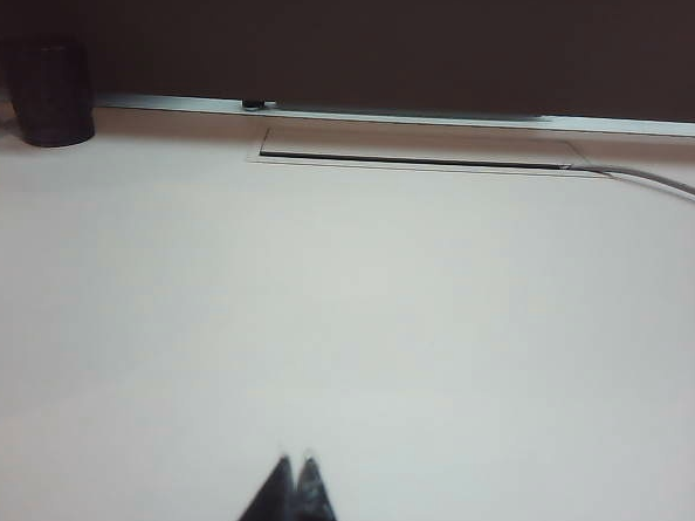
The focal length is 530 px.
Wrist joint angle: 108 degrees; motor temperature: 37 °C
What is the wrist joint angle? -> 108 degrees
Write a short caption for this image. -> Nearly empty white desk
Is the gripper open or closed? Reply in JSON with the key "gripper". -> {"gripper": "closed"}
Which of the point at (262, 436) or the dark cup near (49, 94) is the shorter distance from the camera? -> the point at (262, 436)
In terms of distance from the camera, does the point at (158, 191) exceed the point at (439, 88)? (Y/N) -> N
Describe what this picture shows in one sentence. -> A mostly bare white tabletop with a dark cup at the back left, a dark panel behind it, and a grey cable running out of a slot in the table on the right.
What's the depth to the point at (100, 356)? -> ~12.3in
